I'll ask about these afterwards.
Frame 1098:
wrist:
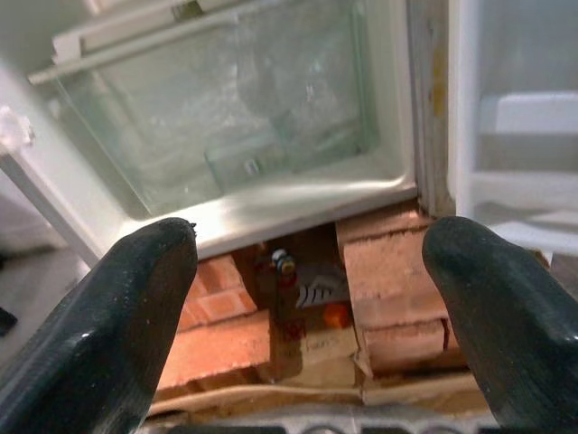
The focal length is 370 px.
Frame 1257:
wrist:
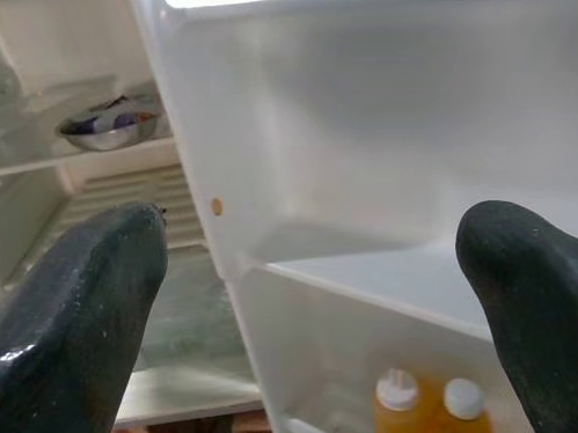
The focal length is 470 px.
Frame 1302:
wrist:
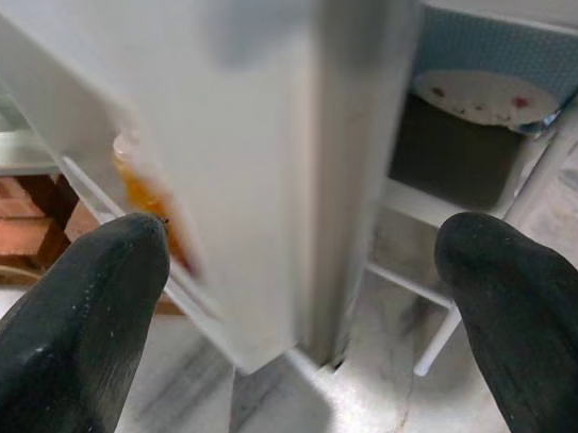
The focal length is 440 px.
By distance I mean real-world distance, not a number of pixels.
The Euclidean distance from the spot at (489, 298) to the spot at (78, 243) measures 7.7 cm.
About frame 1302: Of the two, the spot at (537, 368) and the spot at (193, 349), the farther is the spot at (193, 349).
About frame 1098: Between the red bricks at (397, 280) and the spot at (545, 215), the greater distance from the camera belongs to the red bricks at (397, 280).
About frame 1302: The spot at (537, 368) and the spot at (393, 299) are 84.9 cm apart.
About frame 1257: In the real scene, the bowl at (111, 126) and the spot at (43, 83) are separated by 34.1 cm, point to point.
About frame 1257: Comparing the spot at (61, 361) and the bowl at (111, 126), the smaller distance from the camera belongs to the spot at (61, 361).
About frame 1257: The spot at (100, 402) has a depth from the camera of 7.2 cm.
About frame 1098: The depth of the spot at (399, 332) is 45.0 cm.
